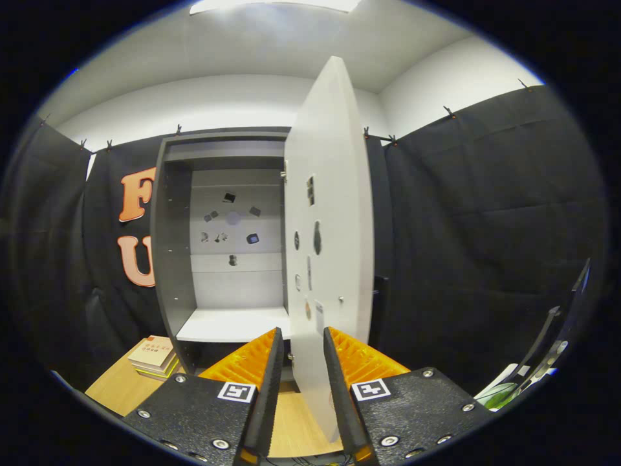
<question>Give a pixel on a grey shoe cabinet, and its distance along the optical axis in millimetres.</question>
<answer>(171, 259), 498 mm</answer>
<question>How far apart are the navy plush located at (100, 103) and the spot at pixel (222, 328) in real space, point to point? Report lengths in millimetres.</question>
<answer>No navy plush in view, so I can't say.</answer>
